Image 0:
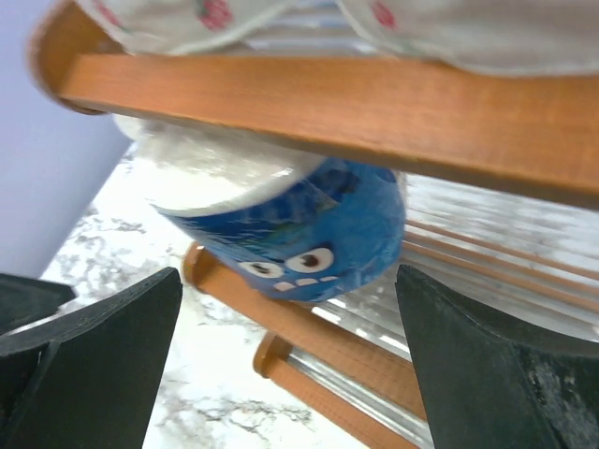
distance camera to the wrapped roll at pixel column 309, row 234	5.9 inches
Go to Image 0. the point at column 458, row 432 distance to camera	3.6 inches
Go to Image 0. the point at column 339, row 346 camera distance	7.4 inches
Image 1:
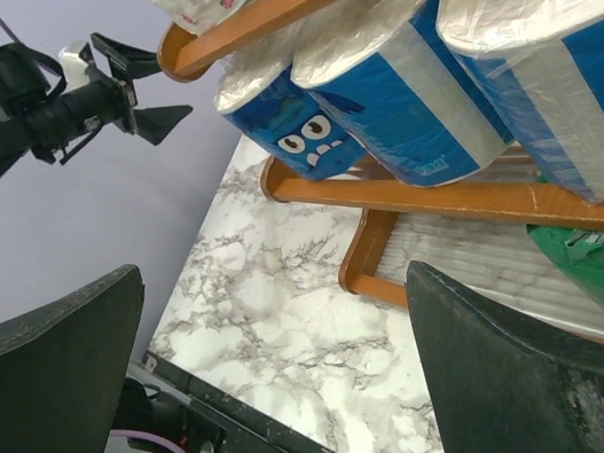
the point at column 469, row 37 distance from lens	6.1 inches
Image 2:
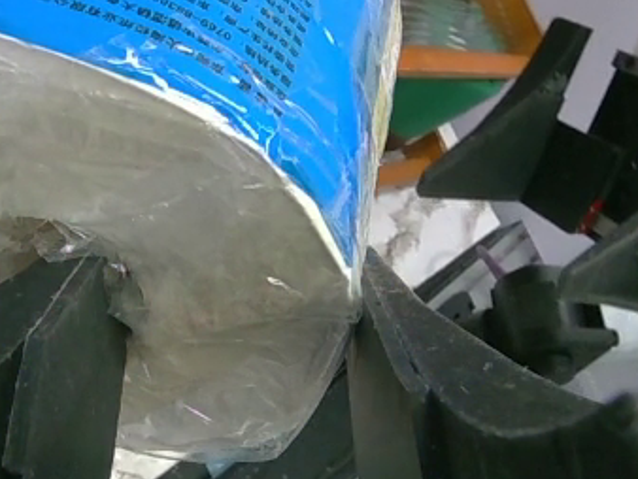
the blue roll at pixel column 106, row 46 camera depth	3.7 inches
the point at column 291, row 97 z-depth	4.3 inches
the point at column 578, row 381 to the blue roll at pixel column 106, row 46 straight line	22.1 inches
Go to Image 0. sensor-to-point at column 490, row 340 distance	2.9 inches
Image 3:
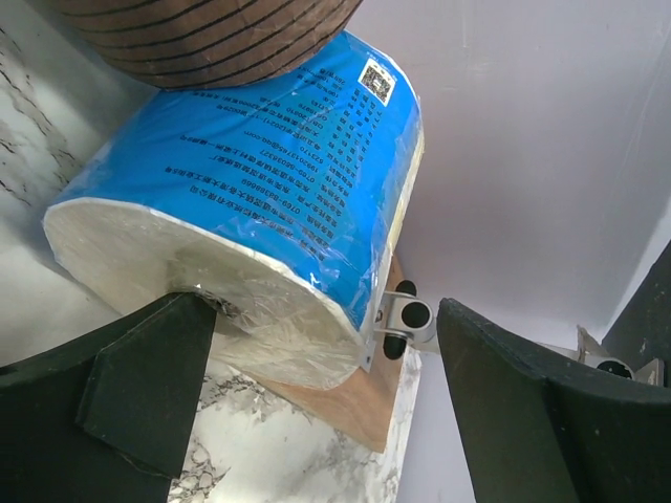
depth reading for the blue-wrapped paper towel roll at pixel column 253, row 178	4.0 inches
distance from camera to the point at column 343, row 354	4.9 inches
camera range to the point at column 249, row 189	4.0 inches
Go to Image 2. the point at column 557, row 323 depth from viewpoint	22.1 inches
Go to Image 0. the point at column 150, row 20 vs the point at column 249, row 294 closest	the point at column 150, row 20
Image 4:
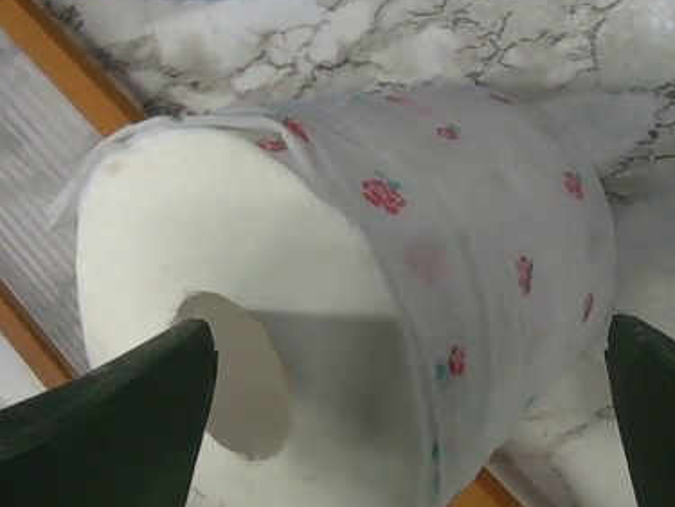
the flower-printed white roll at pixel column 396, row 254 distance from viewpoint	5.2 inches
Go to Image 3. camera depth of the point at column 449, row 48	12.1 inches
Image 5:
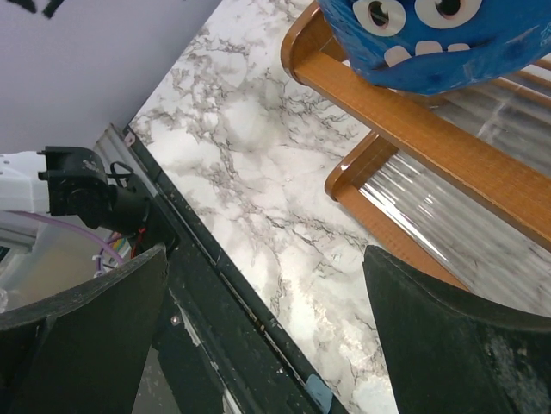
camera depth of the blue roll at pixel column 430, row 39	5.1 inches
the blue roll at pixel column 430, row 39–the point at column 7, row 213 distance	32.6 inches
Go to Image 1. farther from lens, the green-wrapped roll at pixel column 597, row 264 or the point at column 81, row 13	the point at column 81, row 13
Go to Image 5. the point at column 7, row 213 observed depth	26.8 inches
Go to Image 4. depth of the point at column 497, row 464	10.4 inches
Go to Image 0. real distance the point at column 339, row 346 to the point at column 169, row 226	16.3 inches
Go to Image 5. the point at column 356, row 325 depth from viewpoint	11.6 inches
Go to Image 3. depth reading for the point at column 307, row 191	4.3 inches
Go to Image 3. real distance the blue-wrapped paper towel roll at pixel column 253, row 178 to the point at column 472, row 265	19.1 inches
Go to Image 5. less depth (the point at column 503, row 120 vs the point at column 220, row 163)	the point at column 503, row 120
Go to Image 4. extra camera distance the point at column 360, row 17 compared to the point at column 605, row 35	2.0 inches
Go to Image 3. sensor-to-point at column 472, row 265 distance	21.4 inches
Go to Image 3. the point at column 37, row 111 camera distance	5.3 inches
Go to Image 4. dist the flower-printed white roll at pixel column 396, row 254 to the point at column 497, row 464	6.4 inches
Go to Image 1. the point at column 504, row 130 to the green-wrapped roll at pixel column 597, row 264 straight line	3.3 inches
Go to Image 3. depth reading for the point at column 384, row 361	20.3 inches
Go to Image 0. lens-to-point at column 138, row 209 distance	23.3 inches
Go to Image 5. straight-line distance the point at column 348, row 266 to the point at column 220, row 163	9.4 inches
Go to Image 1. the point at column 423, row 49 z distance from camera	8.2 inches
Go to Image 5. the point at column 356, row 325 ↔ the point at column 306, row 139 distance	8.5 inches
